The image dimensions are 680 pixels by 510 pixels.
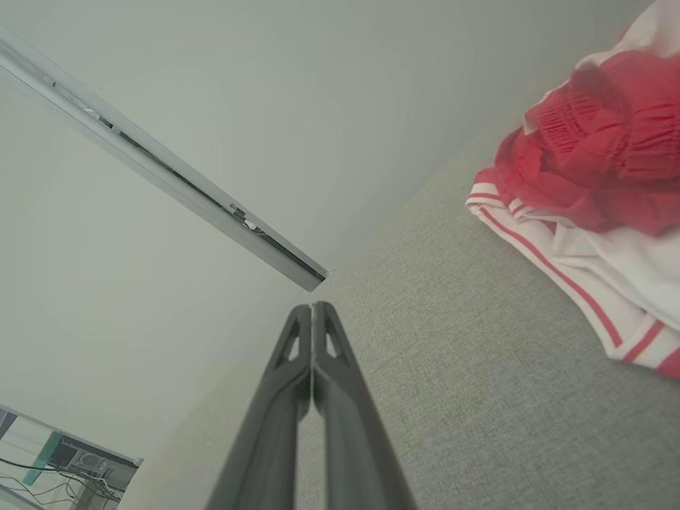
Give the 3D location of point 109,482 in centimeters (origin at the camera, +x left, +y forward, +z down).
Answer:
(102.7, 137.9, 101.3)

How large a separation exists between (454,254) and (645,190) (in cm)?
13.2

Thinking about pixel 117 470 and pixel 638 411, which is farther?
pixel 117 470

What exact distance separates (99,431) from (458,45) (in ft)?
4.526

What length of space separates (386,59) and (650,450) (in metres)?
0.602

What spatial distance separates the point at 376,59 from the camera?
590mm

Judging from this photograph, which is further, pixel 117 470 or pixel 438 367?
pixel 117 470

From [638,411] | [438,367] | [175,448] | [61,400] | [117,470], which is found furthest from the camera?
[117,470]

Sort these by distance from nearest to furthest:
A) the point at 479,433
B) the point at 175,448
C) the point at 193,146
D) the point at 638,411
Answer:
the point at 638,411 < the point at 479,433 < the point at 175,448 < the point at 193,146

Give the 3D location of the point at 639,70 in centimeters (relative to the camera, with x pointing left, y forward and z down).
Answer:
(-13.7, 17.2, -8.4)

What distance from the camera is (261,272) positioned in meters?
0.770

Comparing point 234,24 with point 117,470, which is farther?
point 117,470

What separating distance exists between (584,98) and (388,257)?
201 mm

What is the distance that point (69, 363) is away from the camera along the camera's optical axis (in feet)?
2.831

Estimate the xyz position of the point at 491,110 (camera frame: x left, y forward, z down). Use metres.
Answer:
(-0.258, 0.636, -0.245)

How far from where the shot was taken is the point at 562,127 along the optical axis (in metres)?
0.210

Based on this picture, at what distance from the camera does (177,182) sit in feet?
2.193

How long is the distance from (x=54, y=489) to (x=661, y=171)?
2425 mm

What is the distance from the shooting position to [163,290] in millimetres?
774

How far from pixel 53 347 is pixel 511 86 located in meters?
1.181

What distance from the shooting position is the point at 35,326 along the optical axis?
2.623ft

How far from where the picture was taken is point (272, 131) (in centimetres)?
63.7

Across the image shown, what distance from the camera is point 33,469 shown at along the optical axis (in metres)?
1.156
